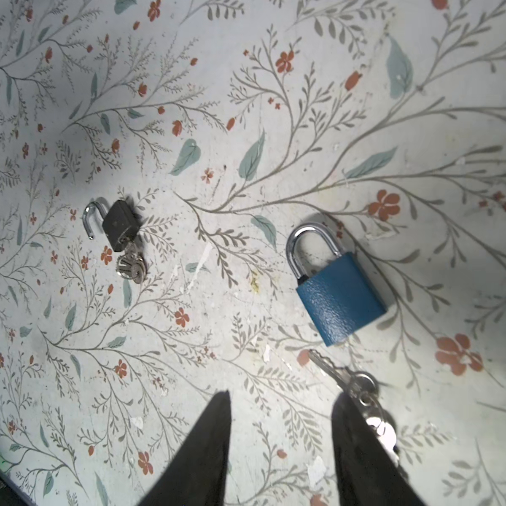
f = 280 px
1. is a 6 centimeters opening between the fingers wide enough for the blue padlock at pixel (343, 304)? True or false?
true
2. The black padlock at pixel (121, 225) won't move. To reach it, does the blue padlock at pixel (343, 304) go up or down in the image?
up
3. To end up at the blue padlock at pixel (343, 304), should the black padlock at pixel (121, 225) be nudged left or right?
right
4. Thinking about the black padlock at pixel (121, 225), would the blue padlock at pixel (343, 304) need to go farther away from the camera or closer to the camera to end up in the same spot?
farther
